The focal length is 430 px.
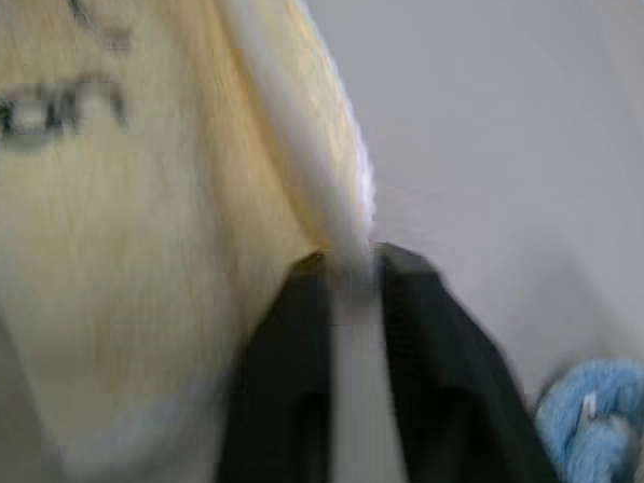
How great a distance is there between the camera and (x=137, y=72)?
8.9 cm

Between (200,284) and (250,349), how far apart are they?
20 millimetres

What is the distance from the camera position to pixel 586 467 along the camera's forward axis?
0.413ft

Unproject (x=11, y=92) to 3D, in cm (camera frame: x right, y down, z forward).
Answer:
(-5.7, -2.7, 7.6)

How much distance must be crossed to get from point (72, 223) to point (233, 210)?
31 mm

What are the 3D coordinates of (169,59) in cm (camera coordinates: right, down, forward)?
(-3.4, -4.1, 9.3)

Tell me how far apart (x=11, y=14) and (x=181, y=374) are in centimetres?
7.5

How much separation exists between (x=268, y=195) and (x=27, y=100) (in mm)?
49

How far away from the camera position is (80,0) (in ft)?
0.28

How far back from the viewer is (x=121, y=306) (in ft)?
0.24

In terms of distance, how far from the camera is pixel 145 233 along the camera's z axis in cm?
8.1

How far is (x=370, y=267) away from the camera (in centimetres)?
9.4

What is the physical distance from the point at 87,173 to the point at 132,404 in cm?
4.3

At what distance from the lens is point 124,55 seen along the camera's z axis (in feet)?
0.29

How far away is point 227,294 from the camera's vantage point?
83mm

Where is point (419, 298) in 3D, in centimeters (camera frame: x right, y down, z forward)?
(1.7, 1.0, 7.5)

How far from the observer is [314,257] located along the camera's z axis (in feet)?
0.26
